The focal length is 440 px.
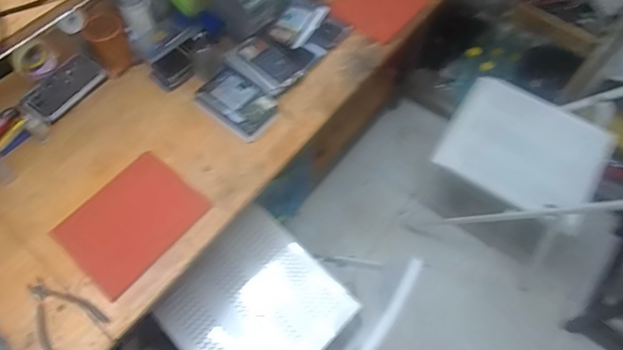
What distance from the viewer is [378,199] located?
163.1cm

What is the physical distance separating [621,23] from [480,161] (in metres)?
0.468

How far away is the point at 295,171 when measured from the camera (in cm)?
117.4

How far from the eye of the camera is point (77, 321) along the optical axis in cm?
73.2

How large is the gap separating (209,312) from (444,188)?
3.125ft

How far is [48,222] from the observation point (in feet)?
2.719

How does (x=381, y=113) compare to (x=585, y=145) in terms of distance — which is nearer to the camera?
(x=585, y=145)

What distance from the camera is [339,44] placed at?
105.2cm

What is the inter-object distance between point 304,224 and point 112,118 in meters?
0.746

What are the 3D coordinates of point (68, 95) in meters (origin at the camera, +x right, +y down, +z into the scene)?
(-0.562, -0.182, 0.964)

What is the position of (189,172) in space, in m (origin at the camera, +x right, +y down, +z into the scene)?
(-0.254, -0.006, 0.886)

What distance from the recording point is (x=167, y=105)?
38.49 inches

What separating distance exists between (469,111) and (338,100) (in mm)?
507

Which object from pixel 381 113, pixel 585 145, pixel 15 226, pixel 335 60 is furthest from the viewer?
pixel 381 113

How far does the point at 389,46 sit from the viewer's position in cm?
107.4

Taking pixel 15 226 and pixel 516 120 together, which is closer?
pixel 15 226

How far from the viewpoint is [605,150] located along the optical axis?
4.093 ft

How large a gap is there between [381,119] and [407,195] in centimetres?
35.0

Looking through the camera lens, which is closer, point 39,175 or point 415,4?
point 39,175

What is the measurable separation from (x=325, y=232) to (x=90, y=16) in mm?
956

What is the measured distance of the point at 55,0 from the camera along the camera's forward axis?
0.564 m

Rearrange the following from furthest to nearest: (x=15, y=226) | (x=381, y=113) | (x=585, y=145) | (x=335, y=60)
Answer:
(x=381, y=113) > (x=585, y=145) > (x=335, y=60) > (x=15, y=226)

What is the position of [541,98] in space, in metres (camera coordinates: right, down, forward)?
(0.668, -0.226, 1.329)
